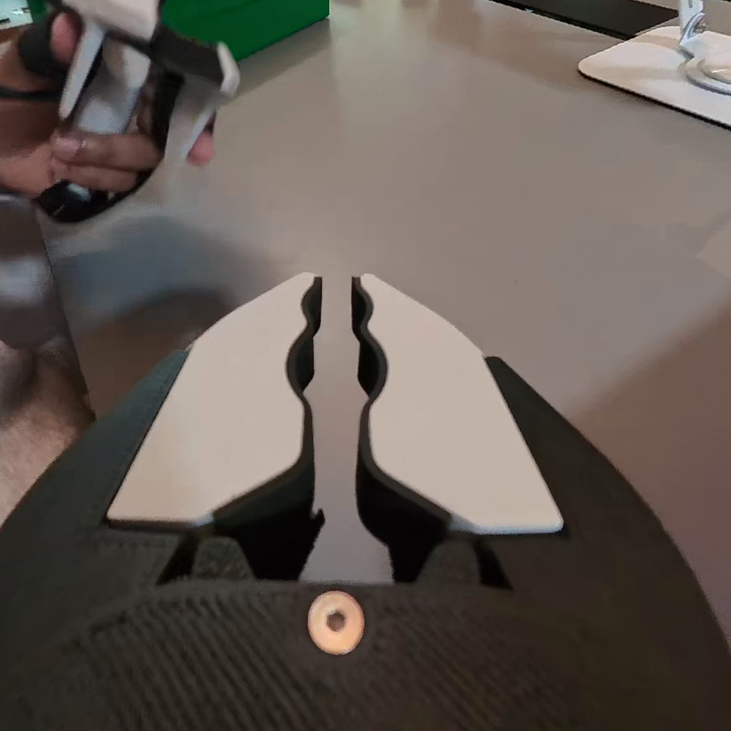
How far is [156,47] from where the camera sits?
179mm

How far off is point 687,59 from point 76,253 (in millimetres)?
558

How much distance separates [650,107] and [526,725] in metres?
0.47

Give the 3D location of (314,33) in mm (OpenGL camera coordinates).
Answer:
(-63, 406, -508)

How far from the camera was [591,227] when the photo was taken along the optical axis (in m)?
0.29

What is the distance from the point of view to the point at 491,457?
7.9cm

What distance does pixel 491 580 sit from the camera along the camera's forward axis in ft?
0.22

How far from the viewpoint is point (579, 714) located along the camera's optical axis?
5.1 cm

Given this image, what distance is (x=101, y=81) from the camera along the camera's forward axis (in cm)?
21.3

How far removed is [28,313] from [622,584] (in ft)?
3.01

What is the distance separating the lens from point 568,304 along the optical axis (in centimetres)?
25.8

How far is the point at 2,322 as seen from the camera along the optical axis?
74.3 centimetres

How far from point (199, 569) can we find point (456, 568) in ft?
0.11

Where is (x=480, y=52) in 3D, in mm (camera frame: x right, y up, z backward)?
(122, 336, -458)

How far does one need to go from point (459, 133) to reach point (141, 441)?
0.37 m

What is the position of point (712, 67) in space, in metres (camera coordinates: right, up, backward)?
(0.301, 0.261, -0.388)

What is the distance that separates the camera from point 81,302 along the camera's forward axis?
10.55 inches
